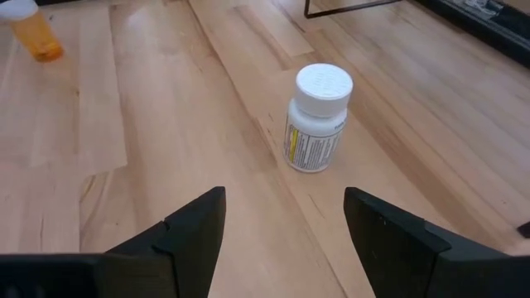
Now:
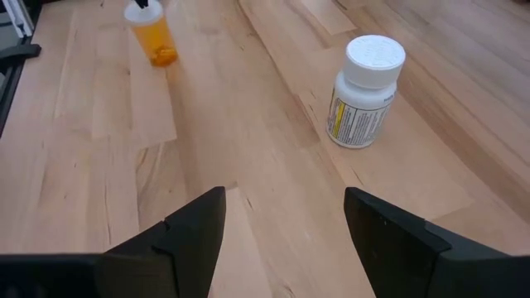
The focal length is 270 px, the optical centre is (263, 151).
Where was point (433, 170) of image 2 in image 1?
[385, 193]
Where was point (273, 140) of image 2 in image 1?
[230, 165]
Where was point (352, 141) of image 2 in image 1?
[307, 166]
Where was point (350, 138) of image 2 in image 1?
[306, 163]
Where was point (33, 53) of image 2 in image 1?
out of view
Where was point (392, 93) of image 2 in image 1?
[343, 120]
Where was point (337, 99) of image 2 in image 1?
[290, 126]
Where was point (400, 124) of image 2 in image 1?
[355, 147]
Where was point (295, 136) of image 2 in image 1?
[252, 160]
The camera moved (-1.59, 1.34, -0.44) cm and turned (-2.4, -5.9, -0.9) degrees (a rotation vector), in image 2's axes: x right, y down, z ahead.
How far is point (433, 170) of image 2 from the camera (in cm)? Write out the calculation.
Same point in image 1: (385, 193)
Lens distortion: small
Without the rotation = (385, 193) rotated by (2.4, 5.9, 0.9) degrees = (419, 186)
Shift in y = 186 - 170 = 16 px
Pixels from centre = 186 - 151 = 35 px
Depth = (focal length * move down - pixels from centre * move ahead) / shift = (270 * 1.34 - 35 * (-0.44)) / 16 = (361.8 - (-15.4)) / 16 = 377.2 / 16 = 23.6 cm
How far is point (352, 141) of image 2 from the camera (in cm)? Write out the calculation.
Same point in image 1: (307, 166)
Lens distortion: small
Without the rotation = (307, 166) rotated by (2.4, 5.9, 0.9) degrees = (336, 156)
Shift in x = 336 - 352 = -16 px
Pixels from centre = 336 - 263 = 73 px
Depth = (focal length * move right - pixels from centre * move ahead) / shift = (270 * (-1.59) - 73 * (-0.44)) / (-16) = (-429.3 - (-32.12)) / (-16) = -397.18 / (-16) = 24.8 cm
